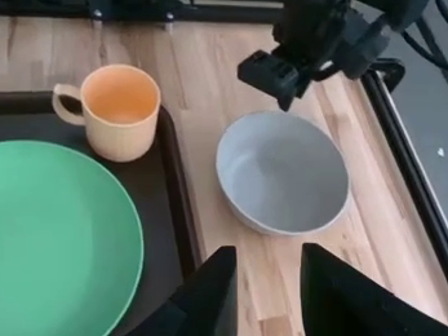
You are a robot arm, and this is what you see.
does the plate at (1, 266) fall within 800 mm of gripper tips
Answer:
Yes
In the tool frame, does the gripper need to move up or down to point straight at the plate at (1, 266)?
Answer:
Down
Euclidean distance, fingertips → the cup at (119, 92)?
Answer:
438 mm
